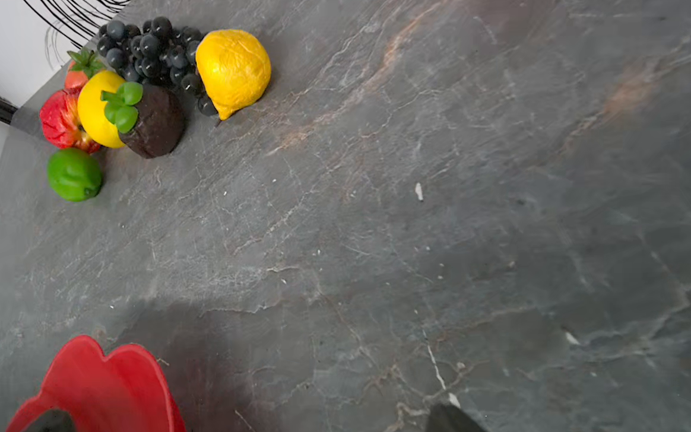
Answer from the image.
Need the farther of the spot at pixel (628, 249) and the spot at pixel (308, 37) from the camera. the spot at pixel (308, 37)
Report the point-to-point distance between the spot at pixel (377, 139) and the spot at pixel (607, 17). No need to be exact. 4 inches
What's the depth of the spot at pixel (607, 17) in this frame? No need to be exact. 8 inches
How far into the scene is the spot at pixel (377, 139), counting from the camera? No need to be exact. 9 inches
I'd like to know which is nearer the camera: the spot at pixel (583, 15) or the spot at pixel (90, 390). the spot at pixel (583, 15)
